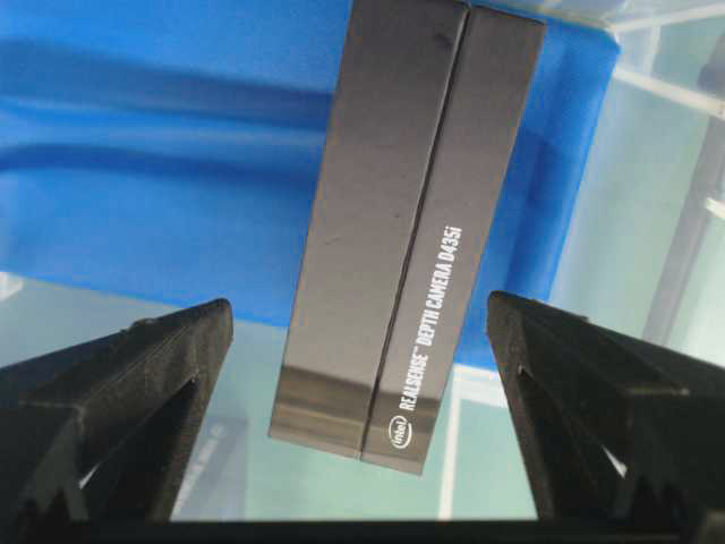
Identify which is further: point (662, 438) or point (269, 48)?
point (269, 48)

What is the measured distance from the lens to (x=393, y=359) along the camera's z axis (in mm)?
227

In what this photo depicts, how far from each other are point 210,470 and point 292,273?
123 mm

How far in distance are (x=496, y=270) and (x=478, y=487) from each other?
131 millimetres

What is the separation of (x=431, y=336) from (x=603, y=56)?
0.434 ft

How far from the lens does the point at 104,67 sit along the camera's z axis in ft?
0.994

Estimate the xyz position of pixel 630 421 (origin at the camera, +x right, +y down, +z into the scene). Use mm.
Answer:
(34, 17, 92)

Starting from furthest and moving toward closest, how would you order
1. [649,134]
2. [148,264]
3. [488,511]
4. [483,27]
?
[488,511], [148,264], [649,134], [483,27]

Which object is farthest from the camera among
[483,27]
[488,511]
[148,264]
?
[488,511]

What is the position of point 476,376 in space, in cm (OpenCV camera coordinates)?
(5.5, 4.5, 34.6)

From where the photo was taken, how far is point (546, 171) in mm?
290

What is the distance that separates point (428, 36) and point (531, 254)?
13.0 cm

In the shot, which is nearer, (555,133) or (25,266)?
(555,133)

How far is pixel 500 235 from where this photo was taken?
0.301m

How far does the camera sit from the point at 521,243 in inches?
11.86

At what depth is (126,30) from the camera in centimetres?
29.6

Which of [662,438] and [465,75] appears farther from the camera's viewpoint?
[465,75]

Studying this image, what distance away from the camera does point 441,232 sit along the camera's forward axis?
0.213 metres

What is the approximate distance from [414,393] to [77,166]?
0.610 feet

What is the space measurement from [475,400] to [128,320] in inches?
6.73

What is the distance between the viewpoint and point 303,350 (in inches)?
9.04

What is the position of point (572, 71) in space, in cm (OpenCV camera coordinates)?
(8.1, -7.9, 27.7)

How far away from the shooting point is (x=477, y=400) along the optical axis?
1.146 feet
